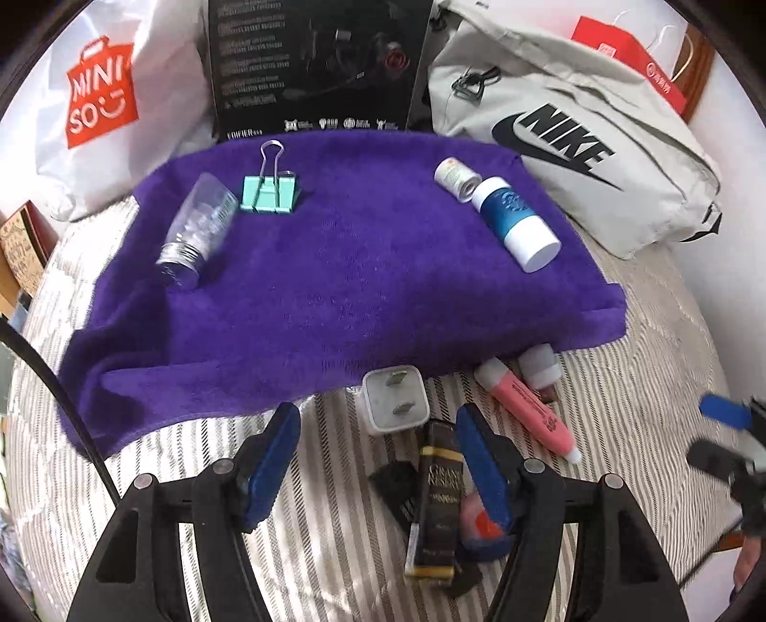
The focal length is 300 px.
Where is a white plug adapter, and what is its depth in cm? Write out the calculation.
Location: (395, 399)
Edge pixels: (385, 368), (400, 431)
Span in the image = √((400 - 385)² + (431 - 368)²) = 65 px
True span ≈ 2.7 cm
Depth = focal length · true span / span in the image = 300 · 2.7 / 65 = 12.5 cm
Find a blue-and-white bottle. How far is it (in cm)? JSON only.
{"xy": [517, 222], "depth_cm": 18.2}
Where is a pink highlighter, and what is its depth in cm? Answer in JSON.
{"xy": [529, 414], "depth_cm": 14.1}
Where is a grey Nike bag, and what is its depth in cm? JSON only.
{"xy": [574, 138], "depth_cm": 18.8}
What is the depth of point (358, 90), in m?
0.225
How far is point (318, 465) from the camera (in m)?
0.128
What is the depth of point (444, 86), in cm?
22.9
